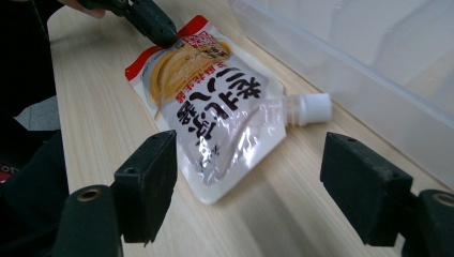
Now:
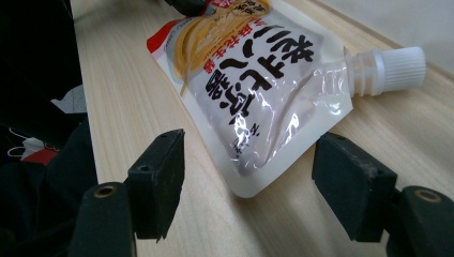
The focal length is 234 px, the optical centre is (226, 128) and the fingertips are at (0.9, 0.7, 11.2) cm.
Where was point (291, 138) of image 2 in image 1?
[243, 157]
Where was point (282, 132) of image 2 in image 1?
[236, 152]
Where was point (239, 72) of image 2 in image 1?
[204, 103]
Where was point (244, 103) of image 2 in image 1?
[208, 129]
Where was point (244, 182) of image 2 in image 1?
[205, 191]
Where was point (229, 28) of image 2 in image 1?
[197, 67]
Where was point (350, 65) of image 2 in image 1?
[284, 103]
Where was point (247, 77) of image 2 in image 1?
[210, 108]
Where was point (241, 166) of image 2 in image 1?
[205, 178]
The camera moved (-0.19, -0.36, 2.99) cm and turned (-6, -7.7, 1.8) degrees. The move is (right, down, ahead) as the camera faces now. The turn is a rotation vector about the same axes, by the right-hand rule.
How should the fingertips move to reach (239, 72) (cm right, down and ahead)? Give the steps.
Same point in image 1: (204, 103)
Lens distortion: small
Corrected for the turn = (204, 103) rotated by (6, 7.7, -1.8) degrees = (234, 78)
Parallax in y = 78 − 72 = 6 px, too small to triangulate
Depth by eye ≈ 11.9 cm
Right of the camera = (x − centre x) × depth / focal length = (239 − 226) × 11.9 / 234 = 0.7 cm
Down from the camera = (y − centre y) × depth / focal length = (72 − 128) × 11.9 / 234 = -2.8 cm
From the fingertips = (right, down, depth) − fingertips = (0.7, -2.8, 11.9) − (0.9, 0.7, 11.2) = (-0.2, -3.5, 0.7) cm
Is that point where the fingertips would close? no
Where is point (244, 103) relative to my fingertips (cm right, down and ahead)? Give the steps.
Same point in image 1: (208, 129)
Lens distortion: small
Corrected for the turn = (208, 129) rotated by (6, 7.7, -1.8) degrees = (239, 104)
Parallax in x = 239 − 244 = -5 px, too small to triangulate
Depth by eye ≈ 11.4 cm
Right of the camera = (x − centre x) × depth / focal length = (244 − 226) × 11.4 / 234 = 0.9 cm
Down from the camera = (y − centre y) × depth / focal length = (103 − 128) × 11.4 / 234 = -1.2 cm
From the fingertips = (right, down, depth) − fingertips = (0.9, -1.2, 11.4) − (0.9, 0.7, 11.2) = (0.0, -1.9, 0.2) cm
Is that point where the fingertips would close? maybe
